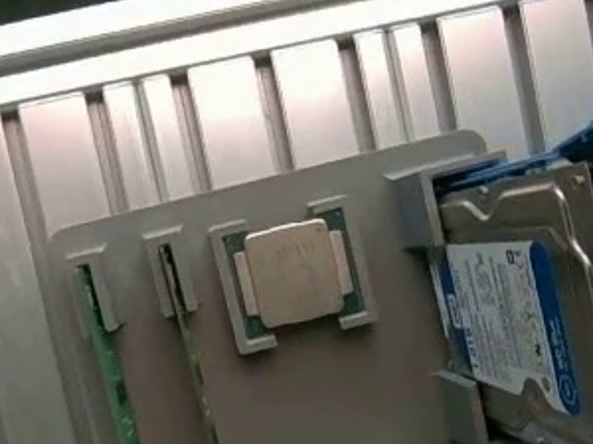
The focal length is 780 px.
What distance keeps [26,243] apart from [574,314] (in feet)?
0.763

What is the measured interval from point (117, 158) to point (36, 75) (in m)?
0.053

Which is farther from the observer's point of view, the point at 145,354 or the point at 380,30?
the point at 380,30

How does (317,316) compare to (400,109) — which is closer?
(317,316)

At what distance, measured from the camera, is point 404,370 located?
1.210 ft

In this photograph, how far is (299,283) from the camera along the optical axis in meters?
0.348

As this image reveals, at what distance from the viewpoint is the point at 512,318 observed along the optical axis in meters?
0.290

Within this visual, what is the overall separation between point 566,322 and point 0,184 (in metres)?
0.245

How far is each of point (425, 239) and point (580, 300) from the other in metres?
0.106

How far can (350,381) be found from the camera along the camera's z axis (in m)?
0.364

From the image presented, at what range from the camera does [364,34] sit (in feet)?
1.251

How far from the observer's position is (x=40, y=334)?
13.67 inches

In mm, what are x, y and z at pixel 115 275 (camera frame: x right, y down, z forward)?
(-83, 24, 349)

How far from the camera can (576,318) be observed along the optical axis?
9.74 inches

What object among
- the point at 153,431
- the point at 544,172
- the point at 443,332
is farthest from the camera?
the point at 443,332

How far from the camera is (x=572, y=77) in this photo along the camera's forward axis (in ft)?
1.300

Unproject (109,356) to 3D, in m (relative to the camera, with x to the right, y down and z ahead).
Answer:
(-0.082, 0.059, 0.332)

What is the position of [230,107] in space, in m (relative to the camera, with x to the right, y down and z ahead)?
(-0.031, -0.053, 0.369)

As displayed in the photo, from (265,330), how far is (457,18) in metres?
0.173

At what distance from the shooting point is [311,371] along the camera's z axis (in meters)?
0.360

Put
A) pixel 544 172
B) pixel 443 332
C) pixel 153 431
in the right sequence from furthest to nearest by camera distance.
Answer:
pixel 443 332
pixel 153 431
pixel 544 172

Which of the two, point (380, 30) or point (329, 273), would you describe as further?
point (380, 30)

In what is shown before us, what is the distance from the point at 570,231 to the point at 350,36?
17.5 cm
